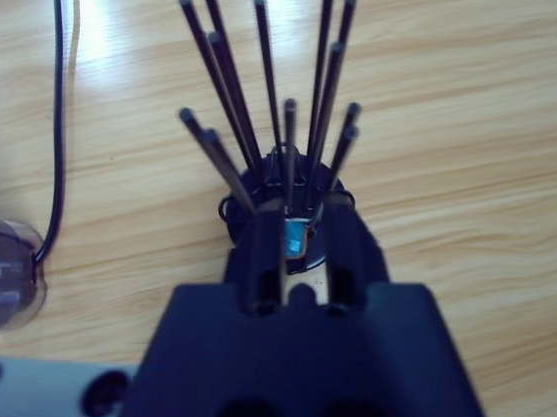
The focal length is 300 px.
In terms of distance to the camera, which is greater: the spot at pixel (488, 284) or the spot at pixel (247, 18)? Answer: The spot at pixel (247, 18).
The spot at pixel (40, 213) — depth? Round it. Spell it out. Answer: Twenty-eight centimetres.
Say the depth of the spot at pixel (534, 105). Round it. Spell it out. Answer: Twenty-nine centimetres.
